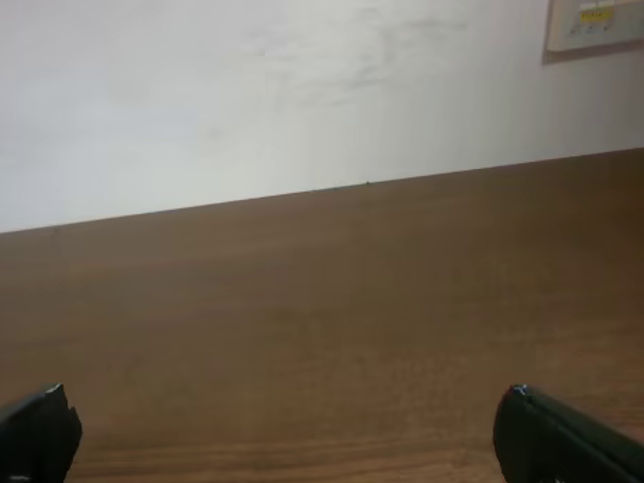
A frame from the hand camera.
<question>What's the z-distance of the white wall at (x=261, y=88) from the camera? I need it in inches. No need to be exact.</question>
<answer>The depth is 22 inches.</answer>
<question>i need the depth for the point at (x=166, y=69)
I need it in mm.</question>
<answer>537 millimeters.</answer>
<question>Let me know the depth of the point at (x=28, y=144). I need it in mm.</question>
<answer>That's 559 millimeters.</answer>
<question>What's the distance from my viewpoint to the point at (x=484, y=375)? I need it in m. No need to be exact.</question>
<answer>The point at (x=484, y=375) sits about 0.32 meters away.</answer>
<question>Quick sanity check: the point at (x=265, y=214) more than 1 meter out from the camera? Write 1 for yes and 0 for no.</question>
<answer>0</answer>
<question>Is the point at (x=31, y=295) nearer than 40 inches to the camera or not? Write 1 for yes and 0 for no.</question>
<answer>1</answer>
